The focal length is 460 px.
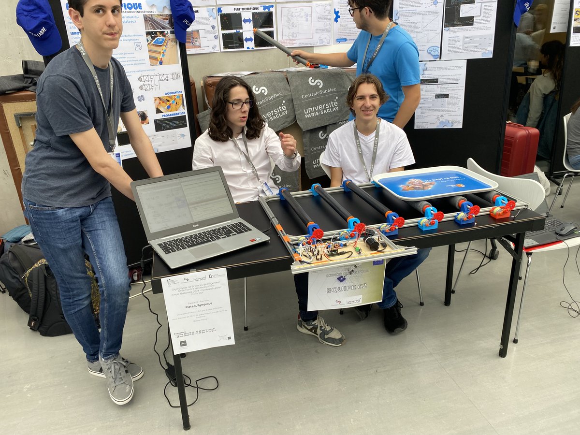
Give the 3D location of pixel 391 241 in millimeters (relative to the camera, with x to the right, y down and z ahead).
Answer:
(358, 84, 1610)

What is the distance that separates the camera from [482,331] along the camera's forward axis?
7.46 ft

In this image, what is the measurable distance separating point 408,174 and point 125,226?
1693 mm

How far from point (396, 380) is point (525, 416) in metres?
0.50

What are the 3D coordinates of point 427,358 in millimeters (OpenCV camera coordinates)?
(630, 646, 2090)

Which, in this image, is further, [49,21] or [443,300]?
[443,300]

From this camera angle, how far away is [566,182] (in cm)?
428

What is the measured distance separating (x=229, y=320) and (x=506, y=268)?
2054mm

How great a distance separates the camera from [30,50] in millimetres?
3094

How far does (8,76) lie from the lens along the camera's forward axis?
2801mm

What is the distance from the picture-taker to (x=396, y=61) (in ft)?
8.64

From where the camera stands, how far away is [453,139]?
132 inches

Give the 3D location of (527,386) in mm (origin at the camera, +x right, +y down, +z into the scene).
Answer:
(986, 702, 1903)

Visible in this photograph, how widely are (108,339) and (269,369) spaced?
709 mm

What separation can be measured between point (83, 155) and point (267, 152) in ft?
3.40

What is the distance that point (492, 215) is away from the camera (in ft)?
5.81

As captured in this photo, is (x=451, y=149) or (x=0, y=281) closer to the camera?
(x=0, y=281)

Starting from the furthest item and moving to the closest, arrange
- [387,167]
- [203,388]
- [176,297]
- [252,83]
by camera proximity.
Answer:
[252,83], [387,167], [203,388], [176,297]

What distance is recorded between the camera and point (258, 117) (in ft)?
7.97

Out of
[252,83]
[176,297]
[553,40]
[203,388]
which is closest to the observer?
[176,297]

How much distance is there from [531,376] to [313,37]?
282 centimetres

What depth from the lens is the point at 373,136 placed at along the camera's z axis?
241 centimetres

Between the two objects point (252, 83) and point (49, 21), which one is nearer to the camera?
point (49, 21)
